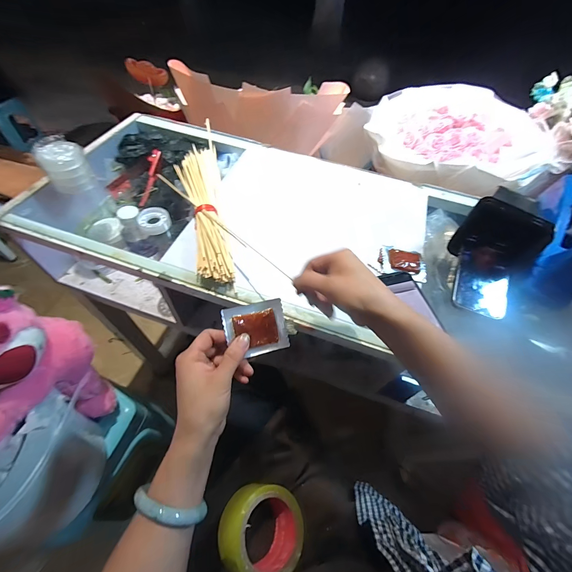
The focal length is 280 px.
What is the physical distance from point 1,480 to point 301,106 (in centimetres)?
93.4

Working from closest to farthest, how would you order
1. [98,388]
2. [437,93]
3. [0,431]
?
1. [0,431]
2. [98,388]
3. [437,93]

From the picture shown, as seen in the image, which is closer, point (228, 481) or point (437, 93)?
point (228, 481)

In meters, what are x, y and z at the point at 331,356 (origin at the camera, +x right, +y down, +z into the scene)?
(0.089, 0.139, 0.557)

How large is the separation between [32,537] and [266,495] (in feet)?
1.194

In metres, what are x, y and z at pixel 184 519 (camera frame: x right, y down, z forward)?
(-0.095, 0.217, 0.264)

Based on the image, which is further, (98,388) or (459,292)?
(98,388)

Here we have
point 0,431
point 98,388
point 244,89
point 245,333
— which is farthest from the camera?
point 244,89

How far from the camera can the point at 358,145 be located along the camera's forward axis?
1.099 metres

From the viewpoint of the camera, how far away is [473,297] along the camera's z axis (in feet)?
1.385

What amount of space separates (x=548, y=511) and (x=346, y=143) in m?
1.154

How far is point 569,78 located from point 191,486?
1563 millimetres

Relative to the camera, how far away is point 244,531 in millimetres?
349

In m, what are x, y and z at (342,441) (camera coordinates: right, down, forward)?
(0.185, 0.511, 0.934)

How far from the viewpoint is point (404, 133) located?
0.803 metres

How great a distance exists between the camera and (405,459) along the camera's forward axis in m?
0.947

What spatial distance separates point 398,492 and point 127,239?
3.588 ft

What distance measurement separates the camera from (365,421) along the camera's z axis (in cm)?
96.0

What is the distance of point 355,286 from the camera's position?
11.22 inches

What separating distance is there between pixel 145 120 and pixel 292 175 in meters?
0.387

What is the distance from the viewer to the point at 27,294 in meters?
1.215

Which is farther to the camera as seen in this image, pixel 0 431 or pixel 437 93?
pixel 437 93

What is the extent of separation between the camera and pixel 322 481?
48.2 cm
